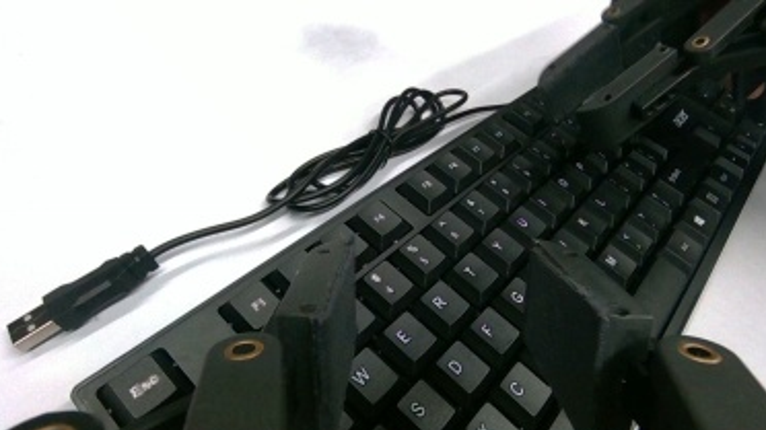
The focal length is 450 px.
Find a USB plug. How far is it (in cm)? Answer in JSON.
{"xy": [75, 303], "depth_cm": 14.4}
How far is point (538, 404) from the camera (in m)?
0.142
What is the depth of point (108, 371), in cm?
12.5
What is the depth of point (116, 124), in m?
0.212
